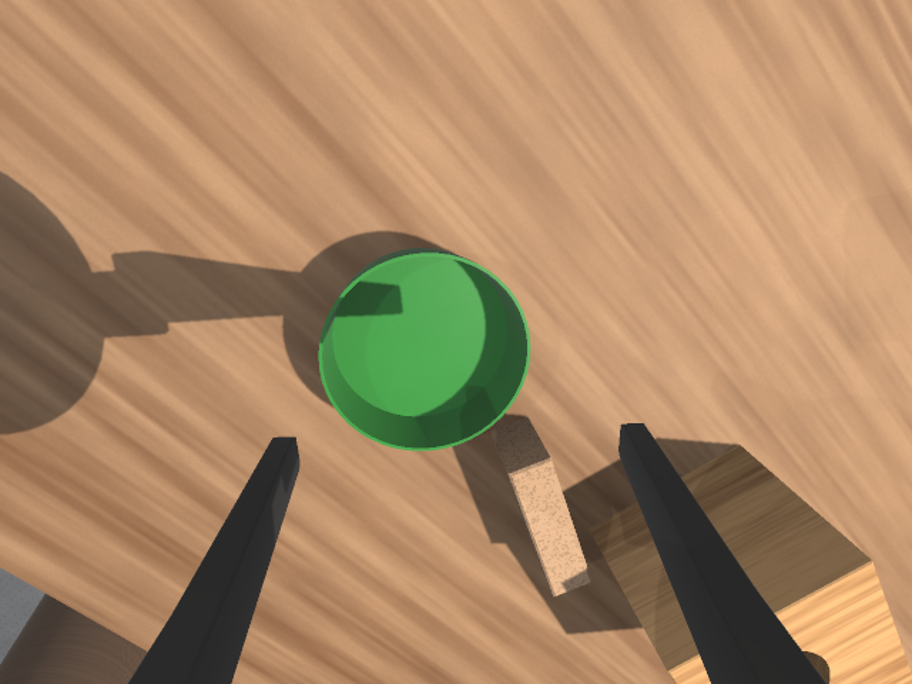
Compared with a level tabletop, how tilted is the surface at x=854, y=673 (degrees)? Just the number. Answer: 0
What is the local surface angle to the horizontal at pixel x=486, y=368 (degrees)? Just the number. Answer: 1
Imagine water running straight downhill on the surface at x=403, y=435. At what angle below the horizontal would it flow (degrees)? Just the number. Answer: 82
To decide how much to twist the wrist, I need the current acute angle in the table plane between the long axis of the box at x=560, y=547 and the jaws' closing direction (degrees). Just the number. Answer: 73
